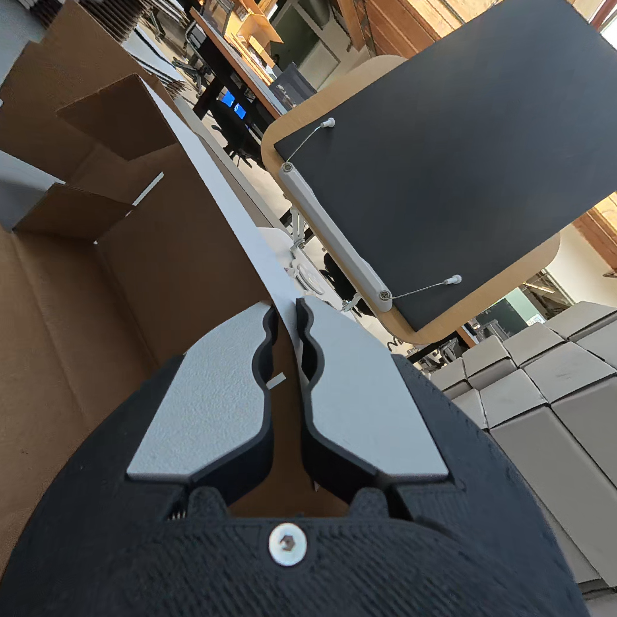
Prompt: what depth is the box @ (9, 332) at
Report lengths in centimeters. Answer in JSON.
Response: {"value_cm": 14.1}

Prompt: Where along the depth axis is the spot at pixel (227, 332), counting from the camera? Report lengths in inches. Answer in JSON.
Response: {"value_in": 4.0}

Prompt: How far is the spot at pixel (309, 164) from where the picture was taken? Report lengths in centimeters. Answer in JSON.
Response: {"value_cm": 40.3}

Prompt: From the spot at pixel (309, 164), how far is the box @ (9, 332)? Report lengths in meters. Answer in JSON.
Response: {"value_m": 0.351}

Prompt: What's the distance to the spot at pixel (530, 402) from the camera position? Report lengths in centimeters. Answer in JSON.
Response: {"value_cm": 30.1}

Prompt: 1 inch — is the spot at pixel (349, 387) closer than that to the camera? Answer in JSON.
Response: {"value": false}

